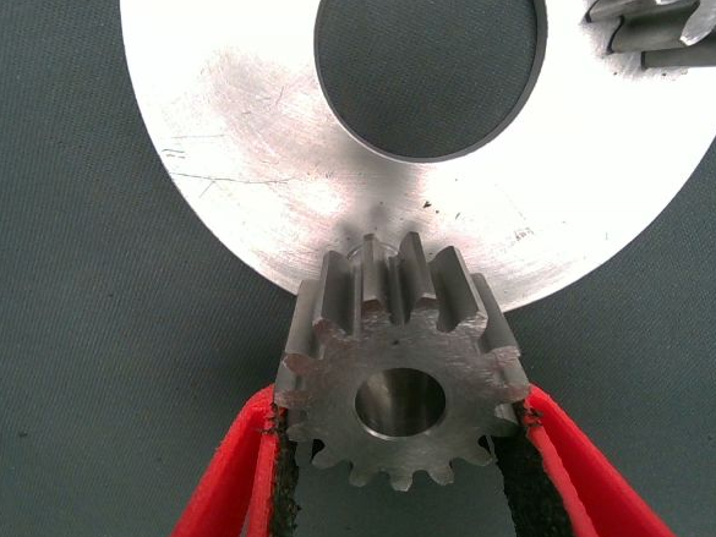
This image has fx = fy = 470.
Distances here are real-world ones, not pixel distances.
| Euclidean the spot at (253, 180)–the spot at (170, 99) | 1.0 inches |
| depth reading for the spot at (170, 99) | 4.2 inches |
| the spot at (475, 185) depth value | 4.4 inches |
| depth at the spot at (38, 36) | 4.3 inches |
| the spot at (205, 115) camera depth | 4.3 inches |
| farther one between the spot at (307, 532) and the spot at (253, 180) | the spot at (307, 532) |
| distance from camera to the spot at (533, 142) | 4.3 inches |
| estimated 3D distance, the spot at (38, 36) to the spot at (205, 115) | 1.7 inches |
